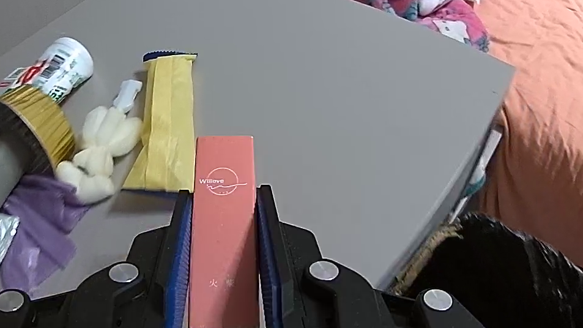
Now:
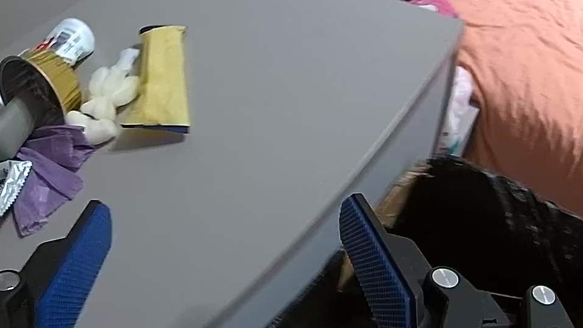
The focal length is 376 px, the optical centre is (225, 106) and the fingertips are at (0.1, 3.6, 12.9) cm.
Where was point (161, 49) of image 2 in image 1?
[167, 89]
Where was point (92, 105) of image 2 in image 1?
[86, 156]
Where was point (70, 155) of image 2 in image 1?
[61, 216]
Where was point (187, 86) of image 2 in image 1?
[196, 136]
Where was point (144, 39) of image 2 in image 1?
[148, 69]
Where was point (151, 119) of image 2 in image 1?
[154, 183]
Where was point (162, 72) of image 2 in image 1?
[168, 122]
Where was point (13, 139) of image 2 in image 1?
out of view
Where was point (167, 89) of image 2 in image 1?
[173, 145]
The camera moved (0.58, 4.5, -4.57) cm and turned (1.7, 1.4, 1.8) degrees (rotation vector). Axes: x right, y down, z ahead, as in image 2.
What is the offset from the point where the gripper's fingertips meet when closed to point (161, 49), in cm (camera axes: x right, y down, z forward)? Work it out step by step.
Same point in image 1: (167, 89)
Lens distortion: small
Without the rotation = (167, 89) rotated by (-1.7, -1.4, -1.8) degrees = (157, 102)
Shift in y = 102 - 49 = 53 px
Pixels from centre = 102 - 106 = -4 px
Depth = (focal length * move down - pixels from centre * move ahead) / shift = (376 * 4.5 - (-4) * (-4.57)) / 53 = (1692 - 18.28) / 53 = 1673.72 / 53 = 31.6 cm
Right of the camera = (x - centre x) * depth / focal length = (161 - 225) * 31.6 / 376 = -5.4 cm
Down from the camera = (y - centre y) * depth / focal length = (49 - 106) * 31.6 / 376 = -4.8 cm
Offset = (right, down, depth) - fingertips = (-5.4, -4.8, 31.6) - (0.1, 3.6, 12.9) = (-5.5, -8.4, 18.7) cm
Between the fingers? no
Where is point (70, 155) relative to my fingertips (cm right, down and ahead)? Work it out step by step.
Same point in image 1: (61, 216)
Lens distortion: too large to triangulate
Depth by eye ≈ 26.0 cm
Right of the camera ≈ -11.5 cm
Down from the camera ≈ 3.6 cm
Offset = (right, down, depth) - fingertips = (-11.5, 3.6, 26.0) - (0.1, 3.6, 12.9) = (-11.6, 0.0, 13.1) cm
Between the fingers? no
